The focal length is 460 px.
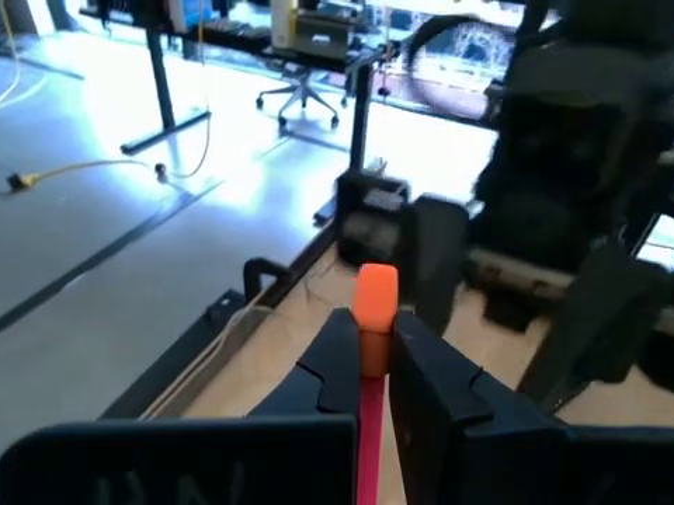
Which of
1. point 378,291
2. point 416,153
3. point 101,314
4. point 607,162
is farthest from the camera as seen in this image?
point 416,153

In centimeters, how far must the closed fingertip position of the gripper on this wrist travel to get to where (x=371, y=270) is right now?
1.6

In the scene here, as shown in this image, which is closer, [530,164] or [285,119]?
[530,164]

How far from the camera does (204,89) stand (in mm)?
3634

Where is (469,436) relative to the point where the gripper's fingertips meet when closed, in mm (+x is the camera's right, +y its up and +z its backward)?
(6, -2, 55)

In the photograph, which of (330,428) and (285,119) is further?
(285,119)

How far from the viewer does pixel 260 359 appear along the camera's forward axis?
1.902 feet

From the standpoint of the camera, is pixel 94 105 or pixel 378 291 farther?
pixel 94 105

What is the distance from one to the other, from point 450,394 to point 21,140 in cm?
354.5

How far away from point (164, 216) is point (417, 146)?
1.67m

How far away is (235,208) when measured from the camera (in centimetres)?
243.7

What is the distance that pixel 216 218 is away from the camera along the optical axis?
2357 millimetres

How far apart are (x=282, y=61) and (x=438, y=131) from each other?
5.264 ft

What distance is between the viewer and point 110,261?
2040mm

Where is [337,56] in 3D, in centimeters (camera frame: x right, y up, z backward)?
(0.2, 80.2, -186.6)

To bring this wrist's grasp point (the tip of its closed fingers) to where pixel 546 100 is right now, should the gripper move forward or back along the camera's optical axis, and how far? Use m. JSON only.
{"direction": "forward", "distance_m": 0.062}

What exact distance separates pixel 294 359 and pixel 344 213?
1.289 feet

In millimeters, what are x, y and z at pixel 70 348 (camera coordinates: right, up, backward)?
(-974, -352, -1649)

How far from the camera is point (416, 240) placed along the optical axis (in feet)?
0.64

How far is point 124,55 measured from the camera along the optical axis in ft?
13.82

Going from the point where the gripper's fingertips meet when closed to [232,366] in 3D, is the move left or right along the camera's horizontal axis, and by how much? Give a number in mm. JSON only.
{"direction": "left", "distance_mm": 142}

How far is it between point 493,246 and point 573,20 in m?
0.11

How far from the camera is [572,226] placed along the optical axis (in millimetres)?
188

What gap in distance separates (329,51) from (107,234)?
4.413ft

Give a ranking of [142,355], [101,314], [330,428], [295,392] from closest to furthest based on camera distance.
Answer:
[330,428], [295,392], [142,355], [101,314]

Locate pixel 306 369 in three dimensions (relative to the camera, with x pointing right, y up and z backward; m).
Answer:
(-0.005, -0.019, -0.074)

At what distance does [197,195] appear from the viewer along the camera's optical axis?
2501mm
